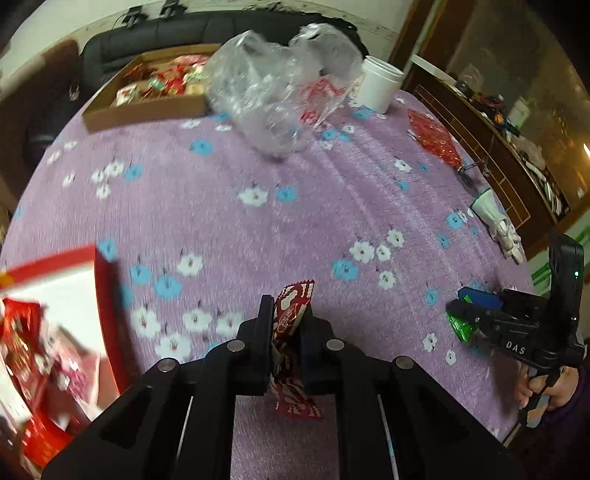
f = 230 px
**Question:** Depth estimate for the spot at pixel (x=446, y=81), please. [cm] No need to be exact.
**Answer:** 76 cm

**Question:** What is the distance between the spot at pixel (x=446, y=81) and the spot at pixel (x=276, y=167), measured point to point? [cm] No need to be exact.
**Answer:** 131 cm

**Question:** Distance to the spot at pixel (x=431, y=127) exceeds distance to the spot at pixel (x=276, y=167) by how much? [cm] No need to be exact.
**Answer:** 15 cm

